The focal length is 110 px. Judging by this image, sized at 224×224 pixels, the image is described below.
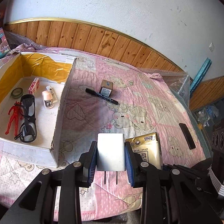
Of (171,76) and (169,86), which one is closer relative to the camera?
(171,76)

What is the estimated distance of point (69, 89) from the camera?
370 millimetres

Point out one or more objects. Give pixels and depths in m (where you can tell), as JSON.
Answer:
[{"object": "tape roll", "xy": [17, 92]}, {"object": "white charger plug", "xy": [110, 155], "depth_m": 0.102}, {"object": "pink bear-print quilt", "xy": [145, 107], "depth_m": 0.487}, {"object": "white cardboard box", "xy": [61, 103]}, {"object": "flat black bar", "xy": [187, 136], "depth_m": 0.485}, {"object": "black marker", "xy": [102, 96], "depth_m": 0.398}]

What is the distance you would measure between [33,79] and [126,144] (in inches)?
16.50

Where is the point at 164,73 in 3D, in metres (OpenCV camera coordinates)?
(0.468, -0.351, 0.824)

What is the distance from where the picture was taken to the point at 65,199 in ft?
0.132

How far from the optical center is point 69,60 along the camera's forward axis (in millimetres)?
303

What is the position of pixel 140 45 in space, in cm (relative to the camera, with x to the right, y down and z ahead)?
(20.1, -48.0, 63.5)

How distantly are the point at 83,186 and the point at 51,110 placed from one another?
0.278 m

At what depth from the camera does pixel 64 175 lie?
61 millimetres

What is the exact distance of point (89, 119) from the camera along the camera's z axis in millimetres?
318

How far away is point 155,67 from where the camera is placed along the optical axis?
2.606ft

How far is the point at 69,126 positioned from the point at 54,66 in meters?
0.220

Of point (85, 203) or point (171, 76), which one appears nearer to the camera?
point (85, 203)

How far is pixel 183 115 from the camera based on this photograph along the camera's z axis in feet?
2.095

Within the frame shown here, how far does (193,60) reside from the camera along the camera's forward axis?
728 mm

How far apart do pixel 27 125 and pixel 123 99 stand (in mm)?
368

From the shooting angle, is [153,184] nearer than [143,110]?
Yes
